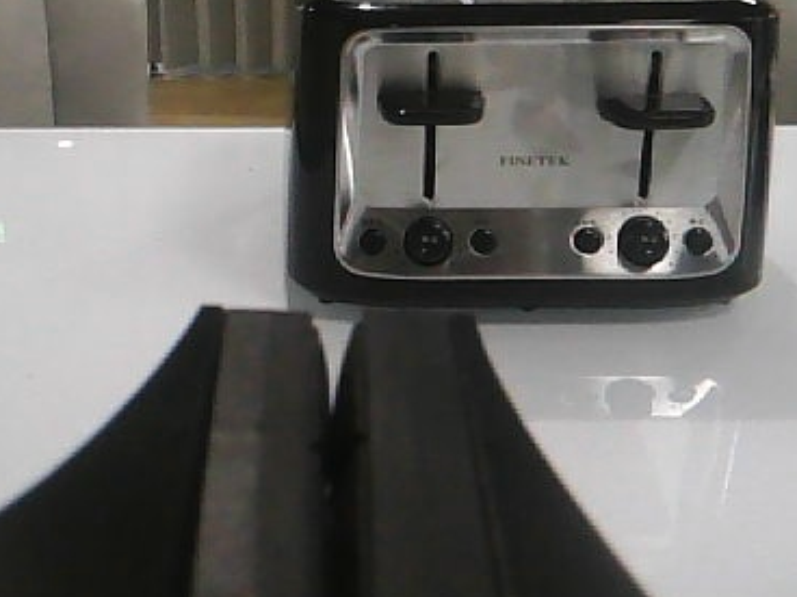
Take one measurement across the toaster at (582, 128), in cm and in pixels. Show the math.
Physical size ≈ 25.2 cm
Endpoints: (293, 128), (769, 128)
Apparent size = 769 − 293 = 476 px
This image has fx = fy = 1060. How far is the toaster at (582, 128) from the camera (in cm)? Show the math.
Distance = focal length × physical size ÷ apparent size = 1060 × 25.2 ÷ 476 = 56.1 cm
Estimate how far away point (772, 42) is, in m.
0.558
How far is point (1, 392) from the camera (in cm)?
51.7
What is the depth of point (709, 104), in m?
0.550
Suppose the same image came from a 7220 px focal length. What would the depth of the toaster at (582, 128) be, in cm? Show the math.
Distance = focal length × physical size ÷ apparent size = 7220 × 25.2 ÷ 476 = 382.2 cm
